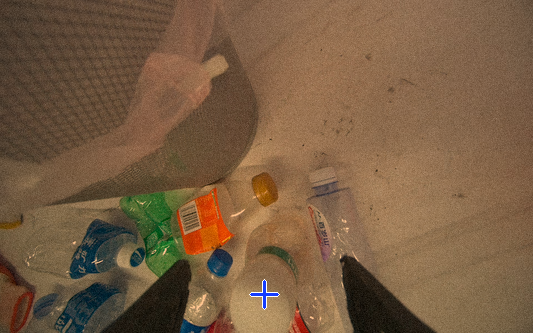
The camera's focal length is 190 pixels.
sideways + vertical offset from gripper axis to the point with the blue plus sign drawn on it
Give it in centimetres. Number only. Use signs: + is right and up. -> 0.2, -2.6
